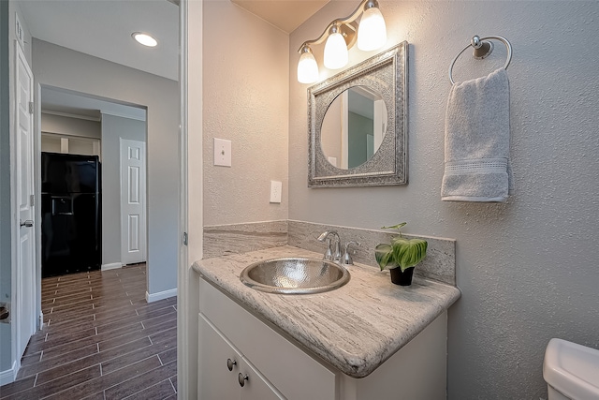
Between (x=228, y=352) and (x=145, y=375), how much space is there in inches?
43.1

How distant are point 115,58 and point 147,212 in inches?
57.2

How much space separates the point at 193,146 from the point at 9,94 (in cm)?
120

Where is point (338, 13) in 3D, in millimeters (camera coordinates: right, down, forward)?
(184, -882, 1170)

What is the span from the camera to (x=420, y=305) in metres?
0.67

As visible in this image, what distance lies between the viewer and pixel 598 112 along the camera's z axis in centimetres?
58

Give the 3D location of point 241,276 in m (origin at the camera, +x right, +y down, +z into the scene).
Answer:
(-0.20, 0.27, 0.88)

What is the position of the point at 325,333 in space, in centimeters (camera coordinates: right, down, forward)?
(5, 29, 53)

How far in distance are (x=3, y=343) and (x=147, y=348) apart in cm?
75

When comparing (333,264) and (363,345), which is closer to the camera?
(363,345)

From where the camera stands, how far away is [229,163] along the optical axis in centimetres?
123

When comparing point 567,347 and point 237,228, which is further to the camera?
point 237,228

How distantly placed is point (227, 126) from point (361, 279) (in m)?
0.93

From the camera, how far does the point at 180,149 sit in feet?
3.70

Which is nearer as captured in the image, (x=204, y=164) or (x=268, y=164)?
(x=204, y=164)

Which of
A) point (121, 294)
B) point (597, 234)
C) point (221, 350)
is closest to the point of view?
point (597, 234)

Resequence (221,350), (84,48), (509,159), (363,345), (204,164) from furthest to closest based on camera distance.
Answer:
(84,48) → (204,164) → (221,350) → (509,159) → (363,345)

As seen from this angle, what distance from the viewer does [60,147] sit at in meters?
3.93

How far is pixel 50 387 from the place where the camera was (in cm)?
140

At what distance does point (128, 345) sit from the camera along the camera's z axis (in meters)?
1.79

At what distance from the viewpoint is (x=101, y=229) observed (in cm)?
352

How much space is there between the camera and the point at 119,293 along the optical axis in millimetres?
2699

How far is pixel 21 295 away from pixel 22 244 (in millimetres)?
316
